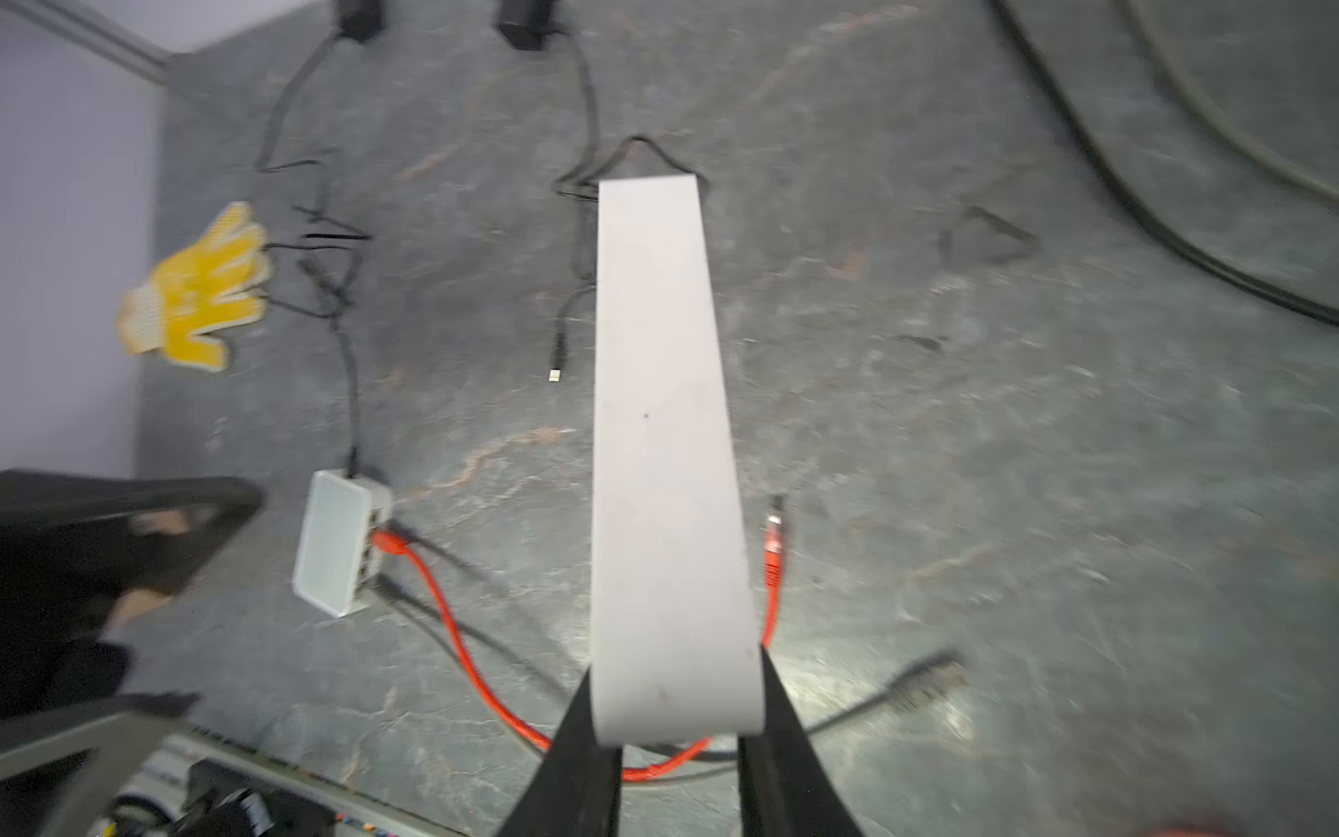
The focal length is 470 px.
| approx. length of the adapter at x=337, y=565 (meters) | 0.111 |
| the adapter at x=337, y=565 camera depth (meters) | 0.399 |
